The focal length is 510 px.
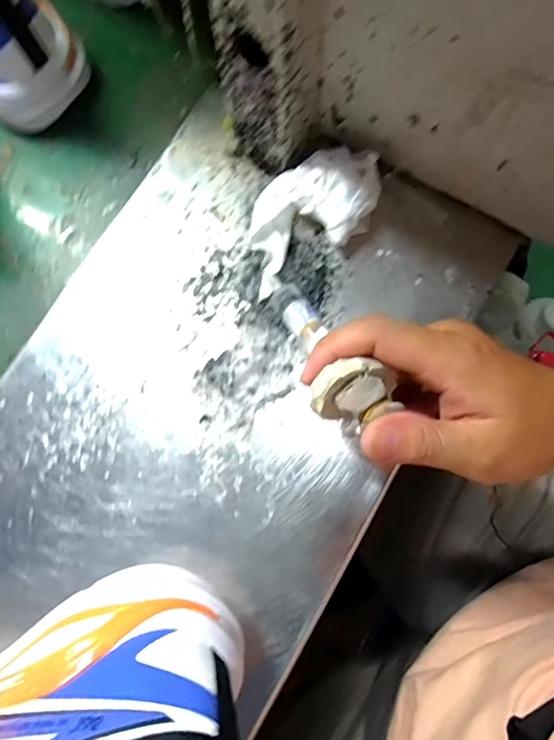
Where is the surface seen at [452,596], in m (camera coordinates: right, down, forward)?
(0.152, 0.197, 0.445)

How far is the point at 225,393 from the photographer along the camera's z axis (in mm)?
308

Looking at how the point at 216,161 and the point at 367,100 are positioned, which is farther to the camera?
the point at 216,161

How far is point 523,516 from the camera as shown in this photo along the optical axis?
1.403 ft

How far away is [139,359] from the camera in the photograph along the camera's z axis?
31.8 centimetres

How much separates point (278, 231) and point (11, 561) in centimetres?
25.0

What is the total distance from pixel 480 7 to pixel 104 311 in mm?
252

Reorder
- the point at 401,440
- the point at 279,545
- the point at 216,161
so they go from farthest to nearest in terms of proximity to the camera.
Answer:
the point at 216,161 → the point at 279,545 → the point at 401,440

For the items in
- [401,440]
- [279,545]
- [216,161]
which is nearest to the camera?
[401,440]

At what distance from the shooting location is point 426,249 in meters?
0.33

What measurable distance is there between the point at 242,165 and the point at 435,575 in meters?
0.37

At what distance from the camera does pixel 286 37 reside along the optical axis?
0.778 feet

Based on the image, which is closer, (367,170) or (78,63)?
(367,170)

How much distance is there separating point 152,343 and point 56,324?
0.207 feet

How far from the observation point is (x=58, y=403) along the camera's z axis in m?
0.31

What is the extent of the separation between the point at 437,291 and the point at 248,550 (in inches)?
7.74

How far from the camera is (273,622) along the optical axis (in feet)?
0.94

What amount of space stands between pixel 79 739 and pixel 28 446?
169 millimetres

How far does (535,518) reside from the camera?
42.5cm

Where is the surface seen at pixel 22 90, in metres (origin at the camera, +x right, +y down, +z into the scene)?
(-0.173, -0.189, 0.348)

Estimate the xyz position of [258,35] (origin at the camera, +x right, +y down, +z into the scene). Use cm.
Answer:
(-0.9, -15.5, 23.6)

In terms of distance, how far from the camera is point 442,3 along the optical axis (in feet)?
0.73

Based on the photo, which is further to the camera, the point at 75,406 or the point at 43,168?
the point at 43,168
